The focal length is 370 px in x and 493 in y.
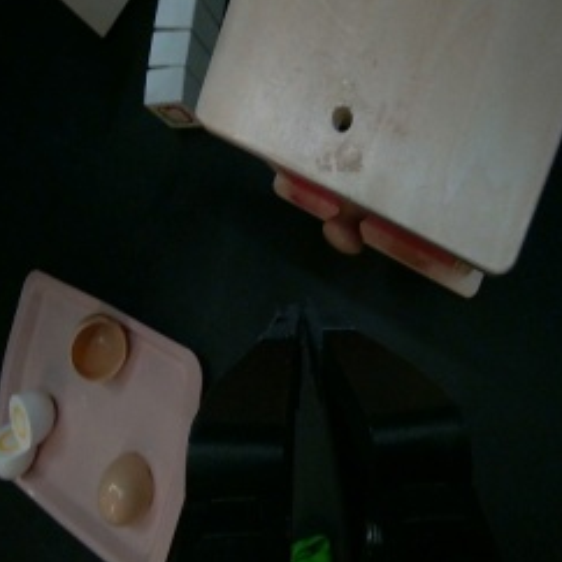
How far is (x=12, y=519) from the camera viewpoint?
34.1 cm

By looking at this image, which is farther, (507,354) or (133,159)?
(133,159)

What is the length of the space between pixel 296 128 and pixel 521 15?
90mm

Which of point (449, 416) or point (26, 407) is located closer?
point (449, 416)

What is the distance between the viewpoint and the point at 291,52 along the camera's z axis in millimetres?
165

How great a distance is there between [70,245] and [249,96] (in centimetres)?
24.5

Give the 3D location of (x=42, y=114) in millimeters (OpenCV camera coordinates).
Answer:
(-240, -126, 367)

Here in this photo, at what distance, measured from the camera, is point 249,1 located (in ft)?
0.57

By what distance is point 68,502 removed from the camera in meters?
0.31

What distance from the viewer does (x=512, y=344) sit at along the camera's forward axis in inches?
7.82

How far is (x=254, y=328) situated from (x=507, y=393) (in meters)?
0.16

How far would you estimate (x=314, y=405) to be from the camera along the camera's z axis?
0.791ft

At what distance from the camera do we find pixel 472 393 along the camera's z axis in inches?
8.02

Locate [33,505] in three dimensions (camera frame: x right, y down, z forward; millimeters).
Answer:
(-225, 153, 331)

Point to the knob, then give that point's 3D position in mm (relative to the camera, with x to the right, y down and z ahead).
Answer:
(340, 228), at (33, -22, 201)

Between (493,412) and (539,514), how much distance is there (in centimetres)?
4.3

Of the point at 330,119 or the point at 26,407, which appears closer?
the point at 330,119

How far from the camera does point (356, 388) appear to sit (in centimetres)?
8.4
